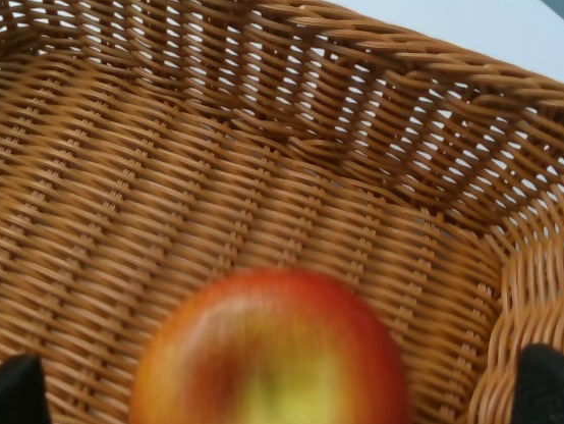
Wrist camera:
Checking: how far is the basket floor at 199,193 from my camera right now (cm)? Somewhere near 26.0 centimetres.
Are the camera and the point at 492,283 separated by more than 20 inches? No
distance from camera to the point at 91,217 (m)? It's about 0.251 metres away.
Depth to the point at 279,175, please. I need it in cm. The point at 279,175 sits about 26.9 centimetres away.
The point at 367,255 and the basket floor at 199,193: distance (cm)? They're about 7.5 centimetres apart.
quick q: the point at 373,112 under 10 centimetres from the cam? No
